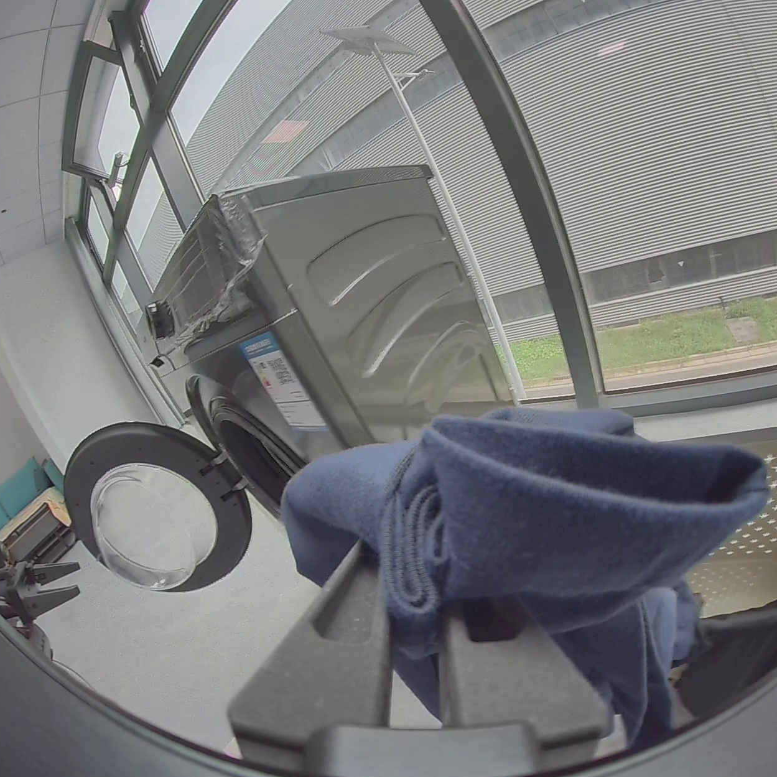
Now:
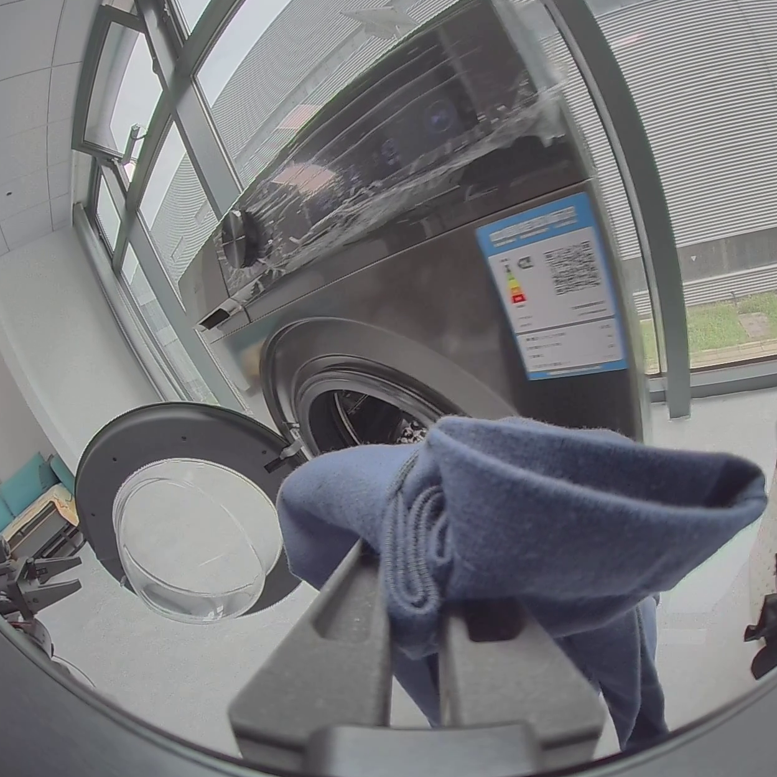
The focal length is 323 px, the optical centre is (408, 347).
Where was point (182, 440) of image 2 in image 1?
[138, 450]
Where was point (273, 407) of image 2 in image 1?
[205, 426]
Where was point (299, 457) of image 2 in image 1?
[225, 464]
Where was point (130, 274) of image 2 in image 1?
[119, 288]
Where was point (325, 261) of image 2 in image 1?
[195, 345]
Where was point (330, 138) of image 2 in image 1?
[178, 279]
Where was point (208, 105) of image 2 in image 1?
[182, 140]
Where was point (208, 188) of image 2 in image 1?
[182, 222]
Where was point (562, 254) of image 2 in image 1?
[274, 363]
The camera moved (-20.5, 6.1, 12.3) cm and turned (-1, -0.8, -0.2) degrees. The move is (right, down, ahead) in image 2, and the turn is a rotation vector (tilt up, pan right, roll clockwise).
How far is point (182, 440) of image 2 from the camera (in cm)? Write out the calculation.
Same point in image 1: (138, 450)
Lens distortion: too large to triangulate
Depth ≈ 42.0 cm
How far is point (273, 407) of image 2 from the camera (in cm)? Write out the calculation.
Same point in image 1: (205, 426)
Lens distortion: too large to triangulate
Depth ≈ 49.3 cm
